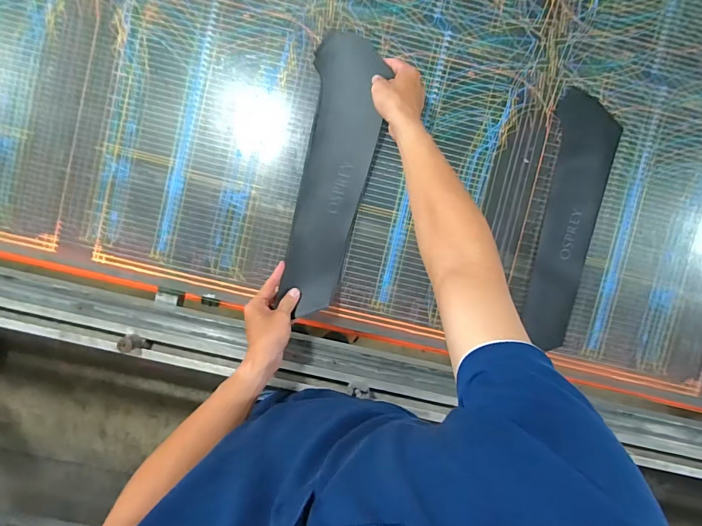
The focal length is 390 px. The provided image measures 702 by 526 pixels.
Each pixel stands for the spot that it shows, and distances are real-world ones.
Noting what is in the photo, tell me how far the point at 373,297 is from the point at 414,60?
421mm

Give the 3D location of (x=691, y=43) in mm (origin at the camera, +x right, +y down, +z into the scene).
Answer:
(620, -400, 705)

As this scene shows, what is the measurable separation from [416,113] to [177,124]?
41.3 cm

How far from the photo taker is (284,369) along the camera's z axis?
67.8 centimetres

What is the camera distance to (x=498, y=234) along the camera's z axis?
0.69 metres

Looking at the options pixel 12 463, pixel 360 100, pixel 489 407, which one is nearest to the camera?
pixel 489 407

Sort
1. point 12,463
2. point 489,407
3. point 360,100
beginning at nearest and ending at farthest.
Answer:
point 489,407, point 360,100, point 12,463

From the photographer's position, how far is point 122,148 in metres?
0.67

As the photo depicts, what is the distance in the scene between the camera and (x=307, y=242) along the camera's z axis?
0.68 meters

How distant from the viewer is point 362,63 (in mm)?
624

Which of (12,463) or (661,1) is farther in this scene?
(12,463)

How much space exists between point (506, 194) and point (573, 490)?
573 mm

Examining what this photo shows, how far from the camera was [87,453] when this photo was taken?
1.50 meters

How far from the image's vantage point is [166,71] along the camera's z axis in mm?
667

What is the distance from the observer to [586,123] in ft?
2.21

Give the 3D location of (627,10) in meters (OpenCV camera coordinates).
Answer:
(0.493, -0.450, 0.690)

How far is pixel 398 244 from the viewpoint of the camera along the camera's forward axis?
68.9 cm

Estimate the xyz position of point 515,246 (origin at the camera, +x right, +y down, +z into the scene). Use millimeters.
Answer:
(295, -30, 691)

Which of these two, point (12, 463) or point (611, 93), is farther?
point (12, 463)

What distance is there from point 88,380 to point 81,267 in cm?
109.2

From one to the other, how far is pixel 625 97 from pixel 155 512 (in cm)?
90.1

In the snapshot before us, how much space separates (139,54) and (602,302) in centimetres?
91.9

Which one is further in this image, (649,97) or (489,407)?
(649,97)
